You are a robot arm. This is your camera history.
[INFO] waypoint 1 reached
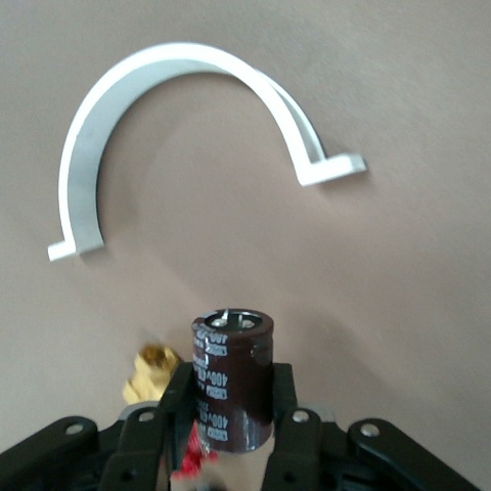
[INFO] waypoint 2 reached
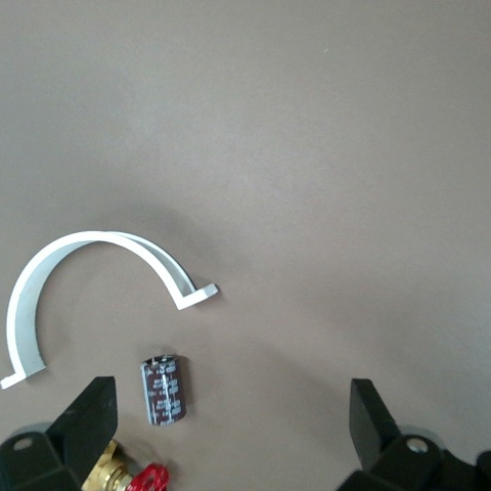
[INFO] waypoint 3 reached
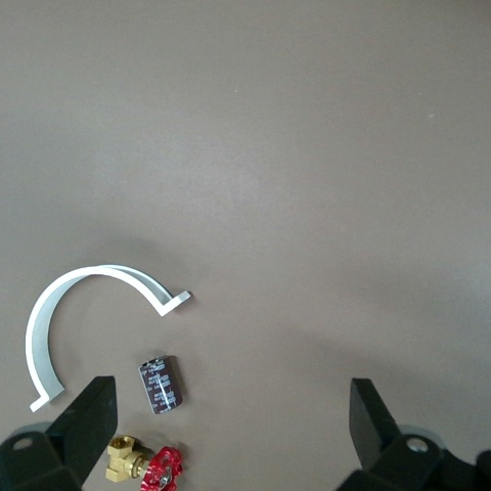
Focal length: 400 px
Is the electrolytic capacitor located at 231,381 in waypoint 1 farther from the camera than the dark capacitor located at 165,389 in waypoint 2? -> no
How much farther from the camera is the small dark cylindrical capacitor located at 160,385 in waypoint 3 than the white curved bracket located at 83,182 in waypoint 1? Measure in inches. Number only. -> 4.8
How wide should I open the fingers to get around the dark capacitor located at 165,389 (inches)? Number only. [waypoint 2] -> 1.1
